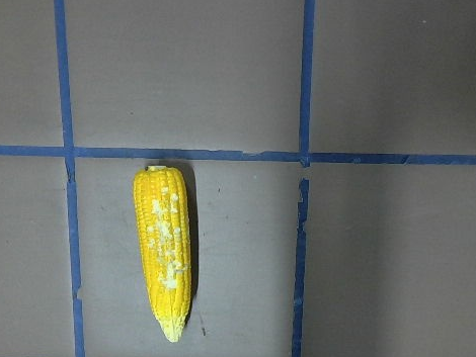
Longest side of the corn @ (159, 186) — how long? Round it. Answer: I make the corn @ (159, 186) about 18 cm.
